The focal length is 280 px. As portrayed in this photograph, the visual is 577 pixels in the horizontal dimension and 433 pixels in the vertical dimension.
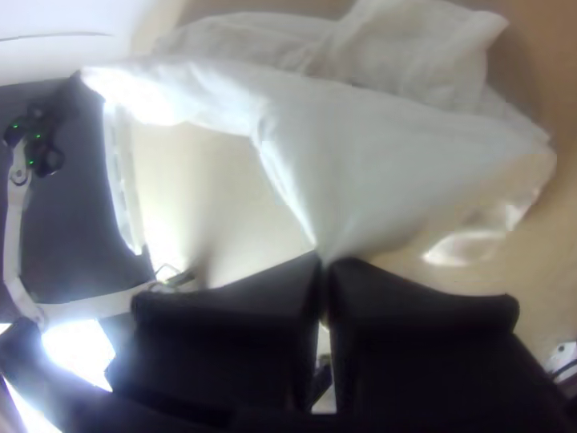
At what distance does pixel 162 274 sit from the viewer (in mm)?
709

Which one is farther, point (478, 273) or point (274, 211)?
point (274, 211)

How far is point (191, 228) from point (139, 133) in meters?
0.321

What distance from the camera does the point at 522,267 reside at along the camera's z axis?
0.586ft

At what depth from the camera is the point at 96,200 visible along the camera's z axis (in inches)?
42.62

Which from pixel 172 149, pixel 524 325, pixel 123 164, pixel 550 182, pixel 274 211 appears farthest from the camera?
pixel 123 164

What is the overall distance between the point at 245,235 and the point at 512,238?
33.8 centimetres

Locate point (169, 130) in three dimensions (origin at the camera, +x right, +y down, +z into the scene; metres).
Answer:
(-0.243, -0.163, 0.496)

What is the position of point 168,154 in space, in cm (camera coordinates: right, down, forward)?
(-24.8, -11.9, 51.6)

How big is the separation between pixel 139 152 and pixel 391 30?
662 millimetres

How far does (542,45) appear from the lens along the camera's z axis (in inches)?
4.48

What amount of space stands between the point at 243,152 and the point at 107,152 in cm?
93.3

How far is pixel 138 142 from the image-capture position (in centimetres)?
63.0

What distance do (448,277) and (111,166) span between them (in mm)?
1172

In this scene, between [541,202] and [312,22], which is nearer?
[541,202]

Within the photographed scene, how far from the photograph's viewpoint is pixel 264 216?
0.363 m

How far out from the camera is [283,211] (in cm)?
33.6

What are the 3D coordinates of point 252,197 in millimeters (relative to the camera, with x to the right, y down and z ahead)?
(-49, -25, 369)

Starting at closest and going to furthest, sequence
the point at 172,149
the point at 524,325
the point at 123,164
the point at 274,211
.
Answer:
the point at 524,325 < the point at 274,211 < the point at 172,149 < the point at 123,164

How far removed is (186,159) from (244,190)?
0.170 metres

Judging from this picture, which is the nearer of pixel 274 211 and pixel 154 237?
pixel 274 211

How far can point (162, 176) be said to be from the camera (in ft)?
1.828

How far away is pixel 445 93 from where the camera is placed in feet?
0.540
